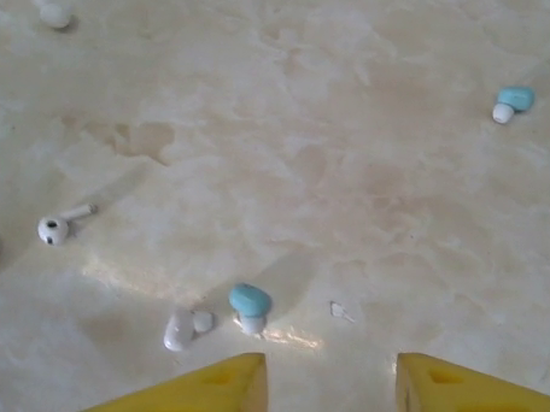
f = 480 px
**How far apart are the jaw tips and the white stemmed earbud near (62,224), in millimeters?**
It's 232 mm.

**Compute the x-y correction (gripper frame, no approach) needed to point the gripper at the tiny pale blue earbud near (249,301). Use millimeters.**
Shift 43 mm left and 87 mm down.

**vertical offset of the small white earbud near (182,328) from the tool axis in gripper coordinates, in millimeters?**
Move 99 mm down.

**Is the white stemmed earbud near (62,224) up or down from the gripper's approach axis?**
It's down.

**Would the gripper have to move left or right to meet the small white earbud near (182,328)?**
For the small white earbud near (182,328), it's left.

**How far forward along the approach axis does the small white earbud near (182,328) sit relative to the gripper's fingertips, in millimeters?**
127 mm more.

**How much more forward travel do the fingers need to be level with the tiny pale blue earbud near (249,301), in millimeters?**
Looks like 135 mm.

